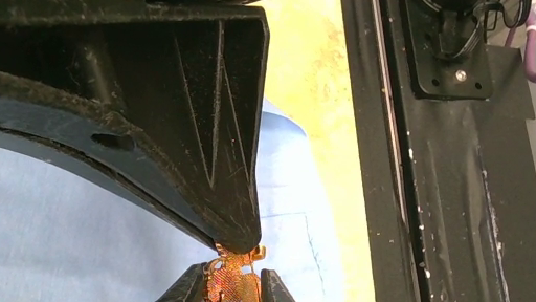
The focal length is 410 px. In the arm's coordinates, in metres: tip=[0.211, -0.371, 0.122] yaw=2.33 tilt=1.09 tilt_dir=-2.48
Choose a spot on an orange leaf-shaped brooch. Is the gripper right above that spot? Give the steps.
Orange leaf-shaped brooch: pixel (232, 289)
Where the gripper would land: (234, 276)
Error right in the picture ≈ -0.002 m
Error up in the picture ≈ -0.005 m
Picture right, in the arm's axes = (cos(yaw), sin(yaw)) = (cos(2.33), sin(2.33)) = (-0.688, 0.725)
Picture up, in the arm's axes = (-sin(yaw), cos(yaw)) = (-0.725, -0.688)
Move = error right × picture right + error up × picture up = -0.002 × (-0.688, 0.725) + (-0.005) × (-0.725, -0.688) = (0.005, 0.002) m
New position = tip + move = (0.211, -0.371) + (0.005, 0.002) = (0.216, -0.369) m
Distance to move = √(0.005² + 0.002²) = 0.005 m
Lined up (within 0.02 m)? 0.005 < 0.02, so yes
